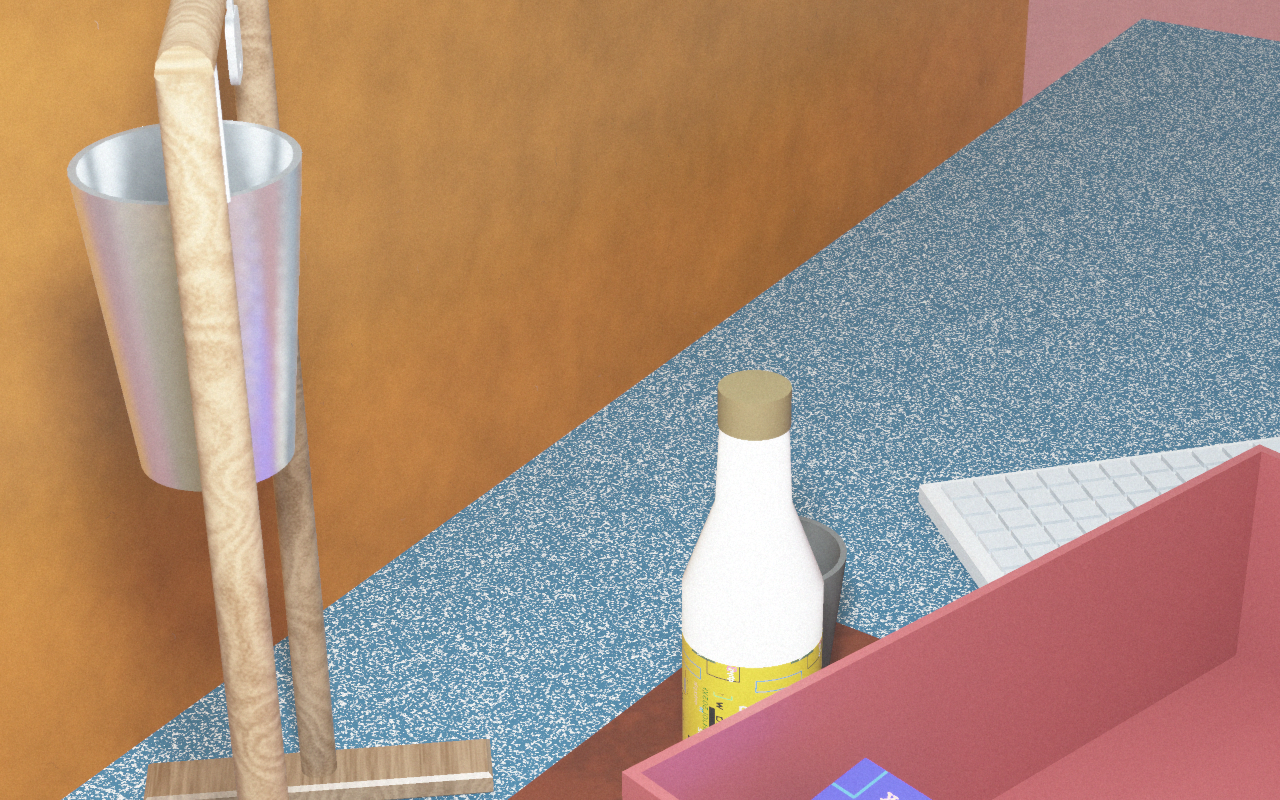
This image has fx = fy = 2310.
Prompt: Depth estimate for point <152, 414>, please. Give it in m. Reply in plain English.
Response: The estimated depth of point <152, 414> from the camera is 0.797 metres.

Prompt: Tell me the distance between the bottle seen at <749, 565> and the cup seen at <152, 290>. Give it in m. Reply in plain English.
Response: The bottle seen at <749, 565> and the cup seen at <152, 290> sit about 0.294 metres from each other.

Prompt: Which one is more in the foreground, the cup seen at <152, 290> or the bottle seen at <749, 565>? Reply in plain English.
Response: Of the cup seen at <152, 290> and the bottle seen at <749, 565>, the lower depth value goes to the cup.

